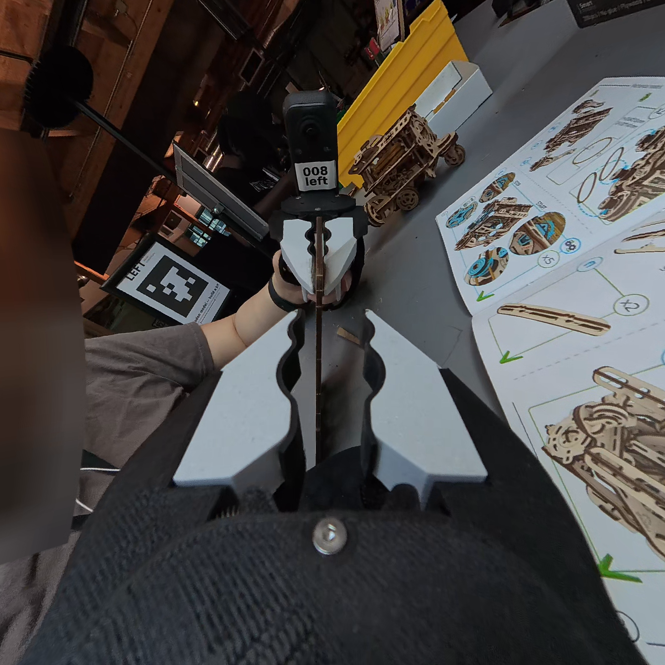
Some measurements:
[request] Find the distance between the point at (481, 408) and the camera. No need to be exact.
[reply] Roughly 3 inches from the viewpoint.
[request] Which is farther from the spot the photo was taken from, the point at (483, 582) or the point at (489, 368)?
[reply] That's the point at (489, 368).
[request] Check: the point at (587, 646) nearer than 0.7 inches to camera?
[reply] Nope
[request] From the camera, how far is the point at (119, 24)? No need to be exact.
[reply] Estimated at 146 inches.
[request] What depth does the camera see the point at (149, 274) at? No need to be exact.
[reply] 34 inches from the camera.
